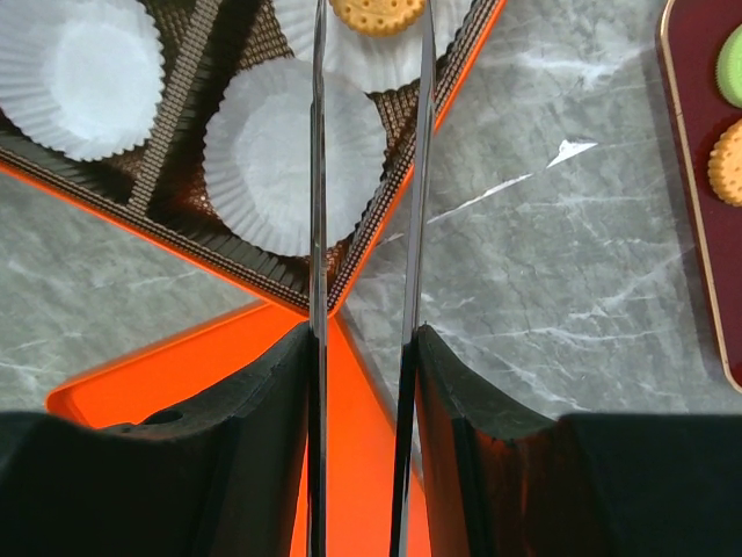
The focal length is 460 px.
If a horizontal line sweeps down the photo from its top edge, which would it touch first, the paper cup at [81, 60] or the orange cookie at [725, 165]?
[A] the orange cookie [B] the paper cup
B
If this photo were flipped top-to-bottom, on which side would the dark red tray at [697, 28] appear, right or left?
[A] left [B] right
B
If you crop this photo a little at a time from the bottom edge, which of the paper cup at [81, 60] or the orange cookie at [725, 165] gets cut off first?
[A] the orange cookie [B] the paper cup
A
Which answer, right or left, is the mistaken side of the gripper where the paper cup at [81, 60] sits in the camera view?
[A] right [B] left
A
Turned a quarter turn clockwise, would the orange cookie at [725, 165] sit above the paper cup at [81, 60] in the picture?
[A] no [B] yes
A
